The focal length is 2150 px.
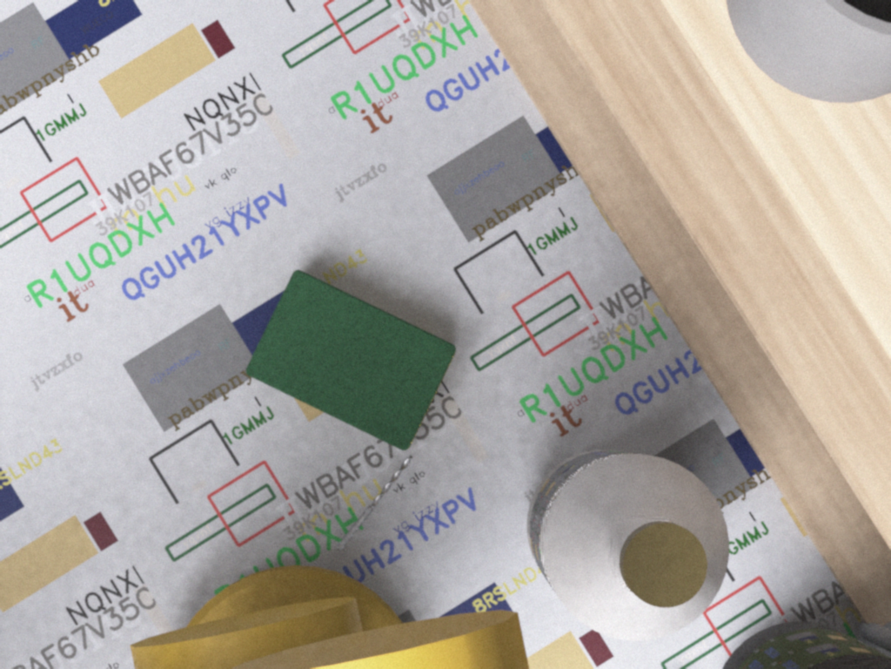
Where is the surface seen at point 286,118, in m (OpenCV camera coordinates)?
(-0.079, -0.108, 1.075)

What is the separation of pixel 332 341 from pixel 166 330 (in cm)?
9.1

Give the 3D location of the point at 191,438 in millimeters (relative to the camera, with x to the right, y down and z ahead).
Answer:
(-126, 52, 1068)

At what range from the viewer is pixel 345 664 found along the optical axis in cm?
63.0

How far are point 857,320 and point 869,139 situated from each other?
0.22 metres

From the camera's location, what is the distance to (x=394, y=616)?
1.04 metres

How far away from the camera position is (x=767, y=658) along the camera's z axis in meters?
0.98

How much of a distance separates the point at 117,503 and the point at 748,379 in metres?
0.32

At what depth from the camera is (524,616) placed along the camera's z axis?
3.492ft

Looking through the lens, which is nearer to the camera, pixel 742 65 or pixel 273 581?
pixel 742 65

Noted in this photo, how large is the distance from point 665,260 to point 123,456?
28.5cm

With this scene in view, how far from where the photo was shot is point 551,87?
1.06 metres

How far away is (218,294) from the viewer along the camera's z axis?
42.18 inches

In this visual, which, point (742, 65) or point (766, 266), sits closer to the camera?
point (742, 65)

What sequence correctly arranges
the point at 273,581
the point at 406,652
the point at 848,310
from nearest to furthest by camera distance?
the point at 406,652, the point at 848,310, the point at 273,581

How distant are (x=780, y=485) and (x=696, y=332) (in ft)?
0.28

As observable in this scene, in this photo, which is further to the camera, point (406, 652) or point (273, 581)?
point (273, 581)

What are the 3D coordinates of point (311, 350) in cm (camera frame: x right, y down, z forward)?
(-6.4, 0.8, 103.7)

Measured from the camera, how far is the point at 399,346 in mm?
1037

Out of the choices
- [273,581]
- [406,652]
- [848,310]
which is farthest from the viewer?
[273,581]

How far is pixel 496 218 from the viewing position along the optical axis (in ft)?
3.52

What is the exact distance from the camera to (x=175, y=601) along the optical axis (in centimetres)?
106.5

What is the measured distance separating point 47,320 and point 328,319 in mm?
145
